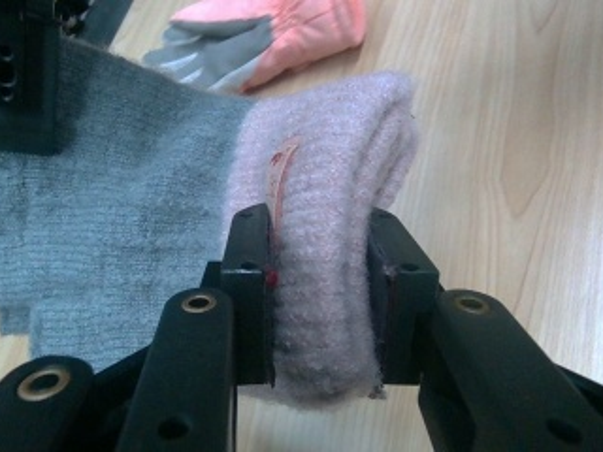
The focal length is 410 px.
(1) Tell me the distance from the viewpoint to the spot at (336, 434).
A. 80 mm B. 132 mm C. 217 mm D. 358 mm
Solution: C
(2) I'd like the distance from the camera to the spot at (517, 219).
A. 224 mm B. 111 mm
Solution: A
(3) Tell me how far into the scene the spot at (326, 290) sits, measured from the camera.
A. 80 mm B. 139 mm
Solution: A
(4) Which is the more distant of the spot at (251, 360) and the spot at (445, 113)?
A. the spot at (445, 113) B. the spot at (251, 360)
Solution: A
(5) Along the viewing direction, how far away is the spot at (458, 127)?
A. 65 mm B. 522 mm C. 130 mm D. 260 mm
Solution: D
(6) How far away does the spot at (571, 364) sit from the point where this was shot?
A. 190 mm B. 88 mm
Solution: A
